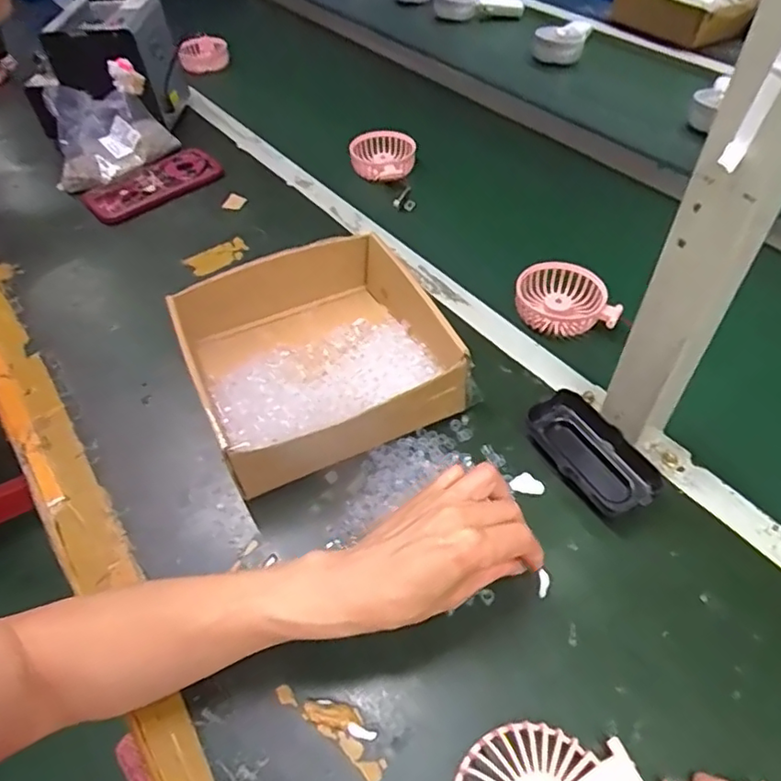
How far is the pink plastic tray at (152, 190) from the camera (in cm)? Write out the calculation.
Opposite edges: (91, 212), (214, 158)
True size ≈ 17.5 cm
Size in the image = √((214 - 91)² + (212 - 158)²) = 134 px
Focal length ≈ 590 px
Depth = focal length · true size / size in the image = 590 · 17.5 / 134 = 77.1 cm
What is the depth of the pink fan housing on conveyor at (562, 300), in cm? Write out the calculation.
Opposite edges: (515, 306), (623, 306)
True size ≈ 11.2 cm
Size in the image = 623 - 515 = 108 px
Depth = focal length · true size / size in the image = 590 · 11.2 / 108 = 61.2 cm
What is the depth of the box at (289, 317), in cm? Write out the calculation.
Opposite edges: (200, 400), (436, 304)
True size ≈ 22.3 cm
Size in the image = √((436 - 200)² + (400 - 304)²) = 255 px
Depth = focal length · true size / size in the image = 590 · 22.3 / 255 = 51.6 cm
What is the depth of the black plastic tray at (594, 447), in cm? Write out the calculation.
Opposite edges: (539, 403), (643, 506)
True size ≈ 11.5 cm
Size in the image = √((643 - 539)² + (506 - 403)²) = 146 px
Depth = focal length · true size / size in the image = 590 · 11.5 / 146 = 46.5 cm
